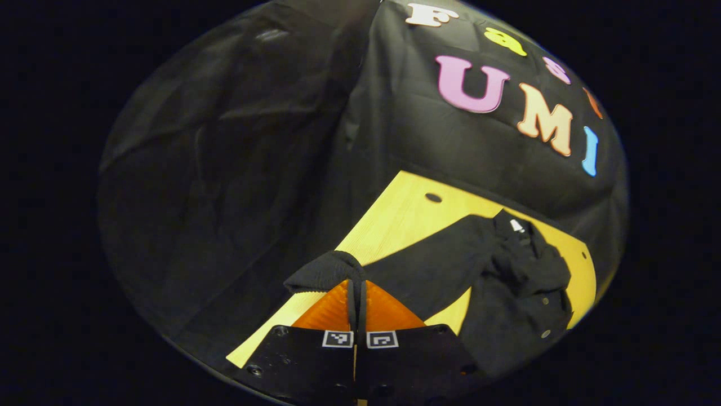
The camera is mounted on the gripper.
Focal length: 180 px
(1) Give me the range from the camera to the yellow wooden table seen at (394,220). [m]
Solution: 0.352
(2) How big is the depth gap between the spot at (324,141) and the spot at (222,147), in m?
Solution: 0.372
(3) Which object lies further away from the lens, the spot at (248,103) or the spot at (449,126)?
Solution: spot at (449,126)
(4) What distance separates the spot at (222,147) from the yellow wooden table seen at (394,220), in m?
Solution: 0.362
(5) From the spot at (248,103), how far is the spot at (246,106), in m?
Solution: 0.009
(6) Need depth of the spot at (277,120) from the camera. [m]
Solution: 0.333
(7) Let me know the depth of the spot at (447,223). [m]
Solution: 0.365
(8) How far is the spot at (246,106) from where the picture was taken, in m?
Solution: 0.235
